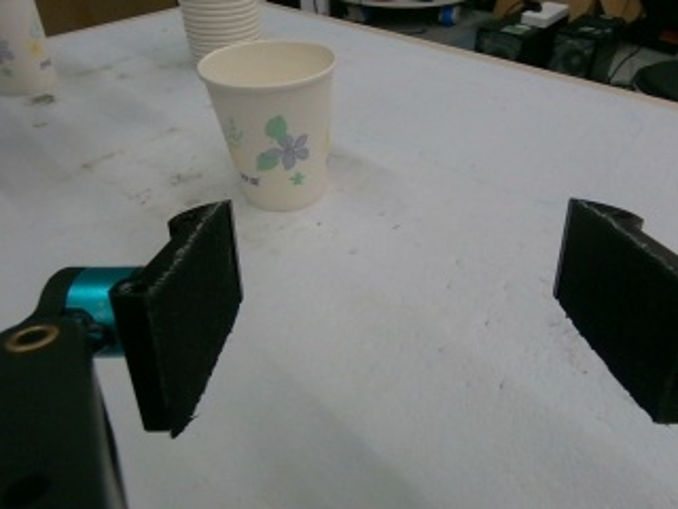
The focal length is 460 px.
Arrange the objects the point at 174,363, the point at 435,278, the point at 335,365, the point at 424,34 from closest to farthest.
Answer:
the point at 174,363, the point at 335,365, the point at 435,278, the point at 424,34

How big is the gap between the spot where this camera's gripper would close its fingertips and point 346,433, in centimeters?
8.5

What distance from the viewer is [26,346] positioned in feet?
0.217

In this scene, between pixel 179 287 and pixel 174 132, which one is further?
pixel 174 132

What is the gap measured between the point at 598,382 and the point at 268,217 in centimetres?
19.0

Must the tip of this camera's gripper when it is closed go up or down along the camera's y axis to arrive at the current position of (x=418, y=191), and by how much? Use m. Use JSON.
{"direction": "up", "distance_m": 0.048}

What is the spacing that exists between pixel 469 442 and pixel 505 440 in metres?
0.014

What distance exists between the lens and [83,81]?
447mm

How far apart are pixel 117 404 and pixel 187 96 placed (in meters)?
0.305

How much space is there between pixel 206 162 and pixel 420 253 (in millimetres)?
170

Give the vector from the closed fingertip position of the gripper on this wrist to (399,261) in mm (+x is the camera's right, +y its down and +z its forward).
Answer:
(18, -5, 129)

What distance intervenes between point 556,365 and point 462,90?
0.293m

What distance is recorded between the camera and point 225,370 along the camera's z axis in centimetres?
19.6

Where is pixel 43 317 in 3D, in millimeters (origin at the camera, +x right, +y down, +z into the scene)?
(-46, 10, 74)

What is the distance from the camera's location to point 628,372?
0.088 metres

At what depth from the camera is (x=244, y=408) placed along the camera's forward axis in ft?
0.599

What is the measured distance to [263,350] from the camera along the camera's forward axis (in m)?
0.203

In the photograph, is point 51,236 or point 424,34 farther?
point 424,34

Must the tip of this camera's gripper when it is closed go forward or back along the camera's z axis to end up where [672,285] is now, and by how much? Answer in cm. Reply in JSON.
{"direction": "back", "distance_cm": 3.6}

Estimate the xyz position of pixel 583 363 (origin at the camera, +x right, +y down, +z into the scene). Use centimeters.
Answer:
(10.4, 4.6, 18.9)

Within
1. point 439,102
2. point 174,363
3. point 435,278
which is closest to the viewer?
point 174,363

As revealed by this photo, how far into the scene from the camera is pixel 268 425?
0.177 metres

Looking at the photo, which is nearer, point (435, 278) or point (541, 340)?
point (541, 340)

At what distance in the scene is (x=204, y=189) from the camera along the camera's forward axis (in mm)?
300

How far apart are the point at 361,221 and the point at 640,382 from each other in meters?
0.194

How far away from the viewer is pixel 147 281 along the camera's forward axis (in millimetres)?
79

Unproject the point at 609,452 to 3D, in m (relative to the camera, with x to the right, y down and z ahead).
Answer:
(0.098, 0.072, 0.161)
